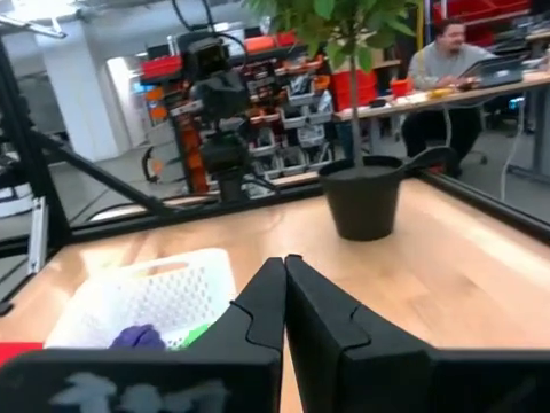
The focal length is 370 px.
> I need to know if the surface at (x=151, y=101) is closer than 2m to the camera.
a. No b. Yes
a.
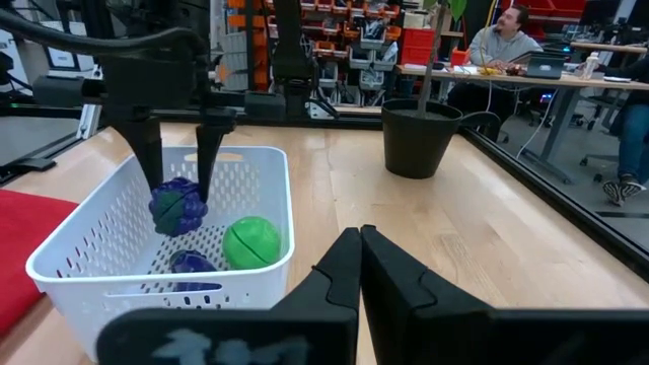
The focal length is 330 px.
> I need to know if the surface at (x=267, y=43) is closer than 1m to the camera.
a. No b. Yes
a.
